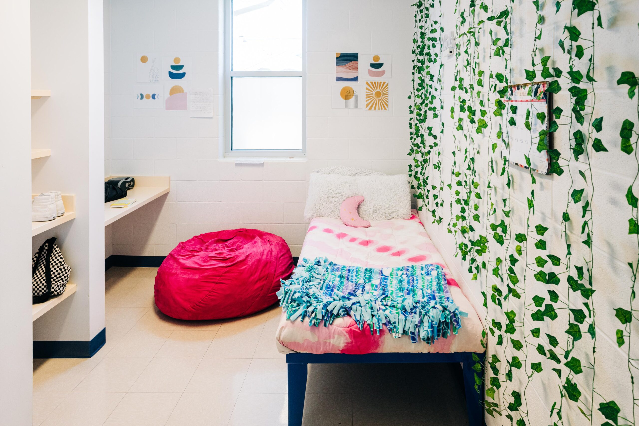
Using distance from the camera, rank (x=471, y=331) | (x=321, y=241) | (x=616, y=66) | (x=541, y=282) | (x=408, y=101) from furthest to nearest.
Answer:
(x=408, y=101) > (x=321, y=241) > (x=471, y=331) > (x=541, y=282) > (x=616, y=66)

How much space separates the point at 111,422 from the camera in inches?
89.2

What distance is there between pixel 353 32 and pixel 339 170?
111cm

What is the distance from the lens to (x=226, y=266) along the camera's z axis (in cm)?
340

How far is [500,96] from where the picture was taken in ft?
5.88

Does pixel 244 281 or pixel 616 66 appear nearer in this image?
pixel 616 66

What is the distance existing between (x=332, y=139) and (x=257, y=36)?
1105 mm

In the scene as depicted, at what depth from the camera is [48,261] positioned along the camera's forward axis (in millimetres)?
2660

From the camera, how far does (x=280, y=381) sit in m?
2.63

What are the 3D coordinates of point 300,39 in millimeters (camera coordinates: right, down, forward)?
(-162, -1472, 4395)

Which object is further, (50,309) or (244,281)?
(244,281)

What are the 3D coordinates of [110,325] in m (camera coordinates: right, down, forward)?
(-1.33, 0.72, 3.30)

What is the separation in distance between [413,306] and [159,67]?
10.2 feet

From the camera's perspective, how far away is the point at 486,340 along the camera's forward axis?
2.13 m

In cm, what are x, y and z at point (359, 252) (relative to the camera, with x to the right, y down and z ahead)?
(24, 24, 312)

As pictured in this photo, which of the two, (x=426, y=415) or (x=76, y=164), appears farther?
(x=76, y=164)

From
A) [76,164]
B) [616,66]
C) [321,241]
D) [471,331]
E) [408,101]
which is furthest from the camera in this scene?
[408,101]

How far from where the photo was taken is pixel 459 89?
2441 millimetres

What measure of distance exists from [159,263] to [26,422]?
2477 mm

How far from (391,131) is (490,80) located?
7.39 feet

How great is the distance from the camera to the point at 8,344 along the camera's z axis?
196 centimetres

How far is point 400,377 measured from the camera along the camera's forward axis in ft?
8.70

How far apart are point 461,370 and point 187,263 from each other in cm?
186
